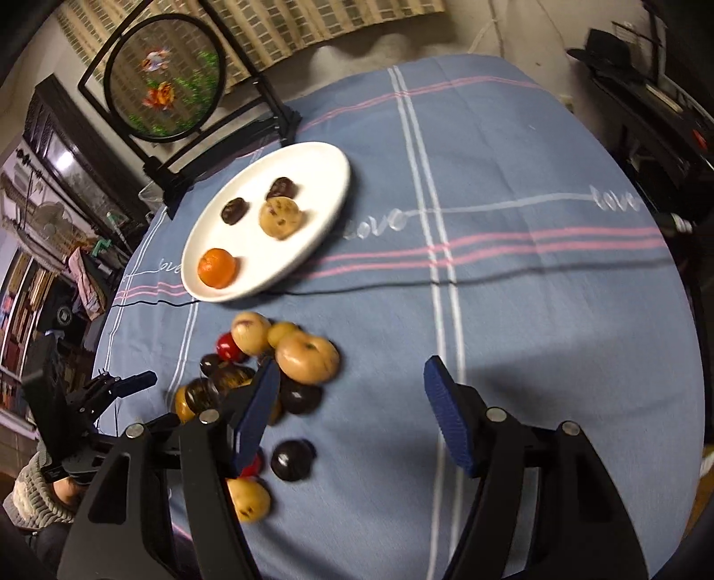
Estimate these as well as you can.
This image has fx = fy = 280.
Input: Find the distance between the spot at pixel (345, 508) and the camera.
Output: 6in
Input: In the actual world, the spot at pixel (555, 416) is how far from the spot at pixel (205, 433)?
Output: 7in
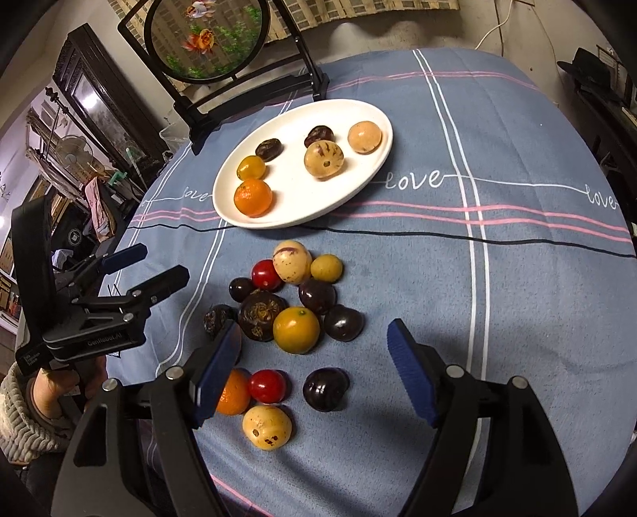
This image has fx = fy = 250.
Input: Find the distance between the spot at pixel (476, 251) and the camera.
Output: 7in
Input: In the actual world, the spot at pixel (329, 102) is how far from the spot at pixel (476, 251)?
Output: 12in
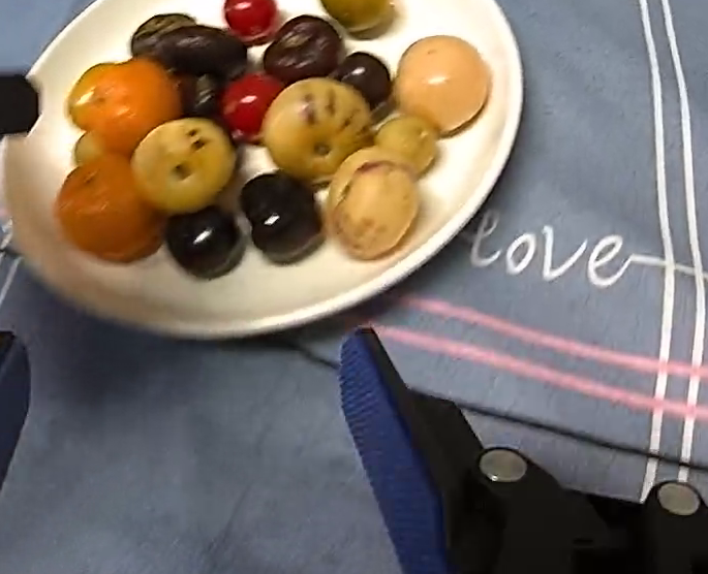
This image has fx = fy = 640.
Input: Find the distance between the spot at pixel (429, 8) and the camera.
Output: 12in
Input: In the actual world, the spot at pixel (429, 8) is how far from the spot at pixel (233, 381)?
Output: 8in
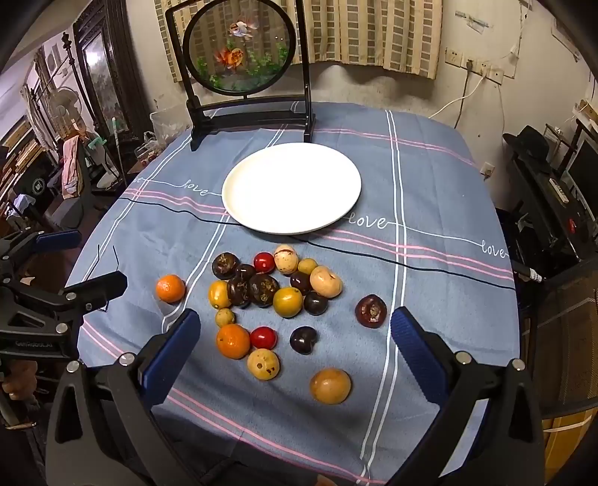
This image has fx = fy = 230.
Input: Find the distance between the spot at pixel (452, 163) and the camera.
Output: 17in
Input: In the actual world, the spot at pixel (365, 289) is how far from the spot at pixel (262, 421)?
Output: 9in
